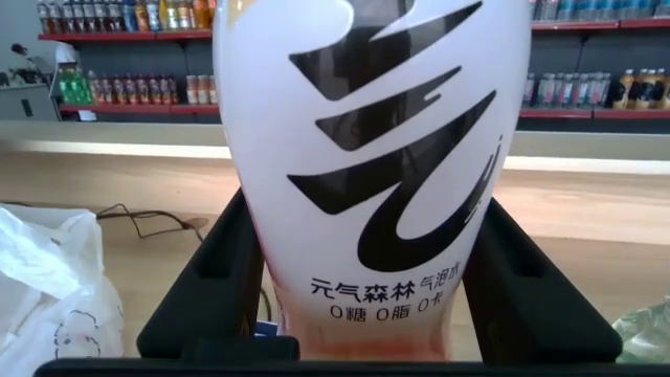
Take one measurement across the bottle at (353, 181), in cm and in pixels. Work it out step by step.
Real span ~ 5.7 cm
Endpoints: (240, 181), (494, 181)
Span in pixels = 494 - 240 = 254 px
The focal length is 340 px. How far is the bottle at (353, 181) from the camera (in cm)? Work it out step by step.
Depth = focal length * real span / span in pixels = 340 * 5.7 / 254 = 7.6 cm
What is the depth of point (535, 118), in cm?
182.8
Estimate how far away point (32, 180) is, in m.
0.740
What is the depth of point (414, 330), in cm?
9.0
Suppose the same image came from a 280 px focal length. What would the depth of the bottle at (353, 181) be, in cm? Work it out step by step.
Depth = focal length * real span / span in pixels = 280 * 5.7 / 254 = 6.3 cm
